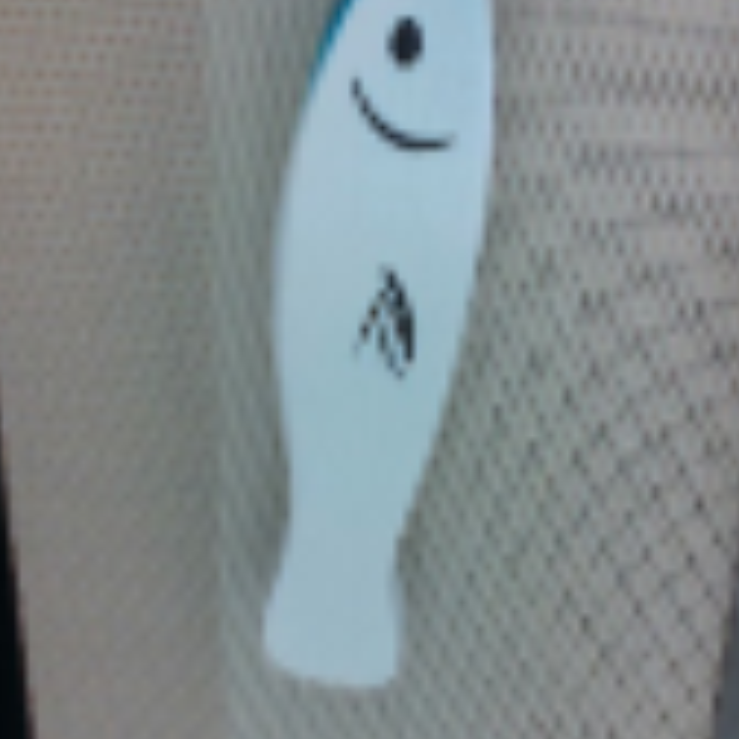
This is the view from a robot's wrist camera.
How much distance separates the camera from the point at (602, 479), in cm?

20.2 cm

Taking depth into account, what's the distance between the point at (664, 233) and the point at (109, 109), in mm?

94 mm

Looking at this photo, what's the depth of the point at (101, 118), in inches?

6.5 in

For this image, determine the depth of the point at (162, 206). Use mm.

171 mm

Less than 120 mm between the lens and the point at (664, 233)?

No

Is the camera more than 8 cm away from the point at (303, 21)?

Yes

